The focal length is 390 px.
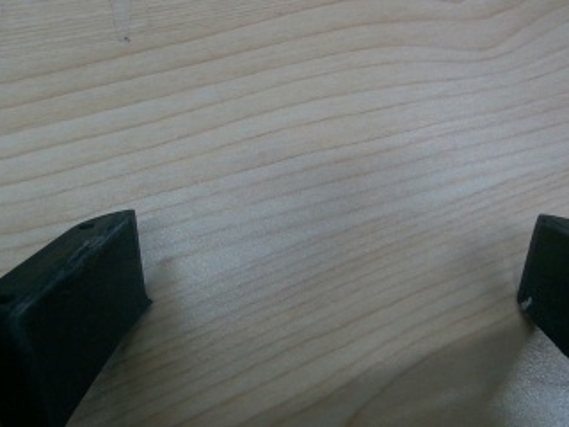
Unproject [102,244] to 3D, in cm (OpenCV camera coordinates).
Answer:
(-3.3, 0.6, 7.1)

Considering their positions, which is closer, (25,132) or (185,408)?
(185,408)

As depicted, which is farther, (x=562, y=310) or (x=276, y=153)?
(x=276, y=153)

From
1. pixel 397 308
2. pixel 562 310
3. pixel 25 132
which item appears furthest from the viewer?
pixel 25 132

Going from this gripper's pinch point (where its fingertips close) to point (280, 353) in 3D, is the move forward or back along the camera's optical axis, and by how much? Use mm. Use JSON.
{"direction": "back", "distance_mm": 22}

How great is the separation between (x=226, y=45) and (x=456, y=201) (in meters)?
0.091

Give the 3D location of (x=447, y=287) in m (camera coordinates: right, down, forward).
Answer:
(0.041, 0.019, 0.097)

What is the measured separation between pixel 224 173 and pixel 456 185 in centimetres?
6.6

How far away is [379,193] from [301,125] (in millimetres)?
32

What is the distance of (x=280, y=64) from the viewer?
0.421ft

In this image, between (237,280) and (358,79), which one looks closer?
(237,280)

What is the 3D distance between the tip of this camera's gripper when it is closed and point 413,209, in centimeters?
2.6

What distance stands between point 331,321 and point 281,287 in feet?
0.049

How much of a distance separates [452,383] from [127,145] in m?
0.109

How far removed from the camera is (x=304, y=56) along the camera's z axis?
0.130 m

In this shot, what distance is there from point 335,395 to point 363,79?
0.309ft

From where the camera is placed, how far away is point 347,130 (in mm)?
117

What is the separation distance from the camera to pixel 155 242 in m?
0.104

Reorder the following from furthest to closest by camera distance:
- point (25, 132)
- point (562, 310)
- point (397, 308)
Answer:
point (25, 132)
point (397, 308)
point (562, 310)

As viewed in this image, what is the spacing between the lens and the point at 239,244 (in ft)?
0.338

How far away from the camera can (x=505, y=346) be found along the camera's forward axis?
9.1 centimetres

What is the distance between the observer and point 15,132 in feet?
0.390

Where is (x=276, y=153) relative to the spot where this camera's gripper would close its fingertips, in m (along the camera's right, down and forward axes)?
(-0.015, -0.025, 0.001)

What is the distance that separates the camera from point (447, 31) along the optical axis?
13.4 centimetres

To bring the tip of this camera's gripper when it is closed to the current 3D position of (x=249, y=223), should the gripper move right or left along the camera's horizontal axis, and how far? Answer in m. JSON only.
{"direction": "left", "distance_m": 0.022}

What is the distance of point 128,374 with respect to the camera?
9.1cm

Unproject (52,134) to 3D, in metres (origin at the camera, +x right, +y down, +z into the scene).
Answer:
(-0.070, -0.024, 0.118)
